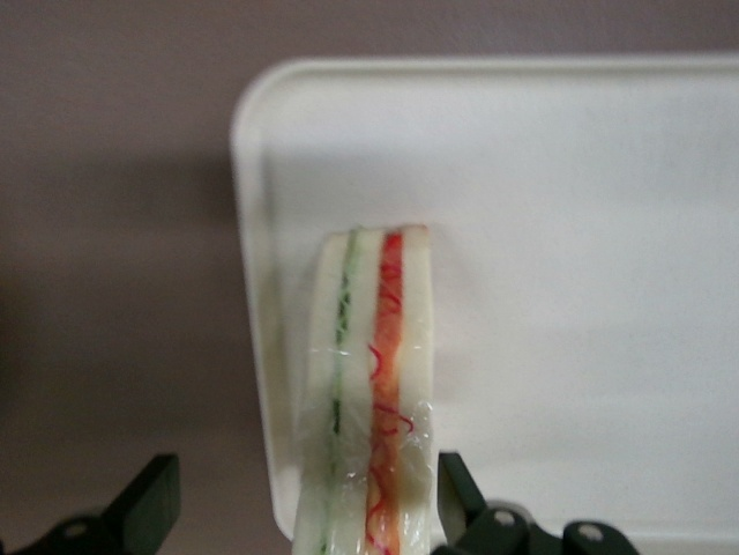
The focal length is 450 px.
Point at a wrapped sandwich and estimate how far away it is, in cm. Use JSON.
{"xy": [367, 416], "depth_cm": 15.6}
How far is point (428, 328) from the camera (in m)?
0.174
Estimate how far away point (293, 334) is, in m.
0.228
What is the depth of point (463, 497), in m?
0.115
